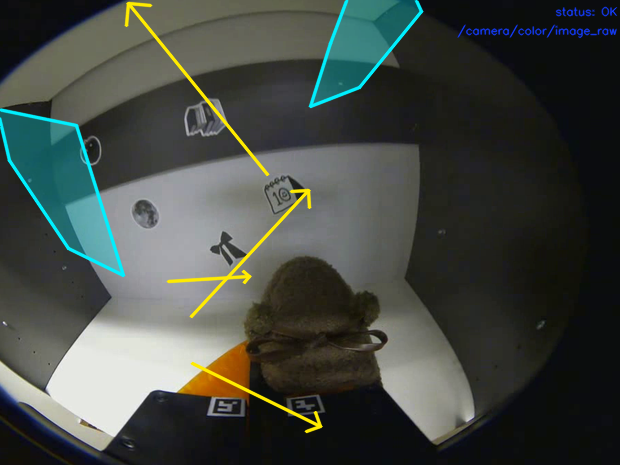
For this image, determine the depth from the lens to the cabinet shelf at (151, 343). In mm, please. Around 187 mm.
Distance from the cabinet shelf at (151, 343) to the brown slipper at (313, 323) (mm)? ~233 mm
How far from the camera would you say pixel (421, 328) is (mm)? 211 mm from the camera.
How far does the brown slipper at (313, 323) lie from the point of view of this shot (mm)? Depth: 105 mm.
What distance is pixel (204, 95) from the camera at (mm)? Close to 175 mm.
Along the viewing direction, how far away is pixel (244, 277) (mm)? 273 mm or so.
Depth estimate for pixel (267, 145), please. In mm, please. It's roughly 211 mm from the lens.
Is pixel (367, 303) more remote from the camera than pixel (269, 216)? no
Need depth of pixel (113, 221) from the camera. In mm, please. That's 210 mm.
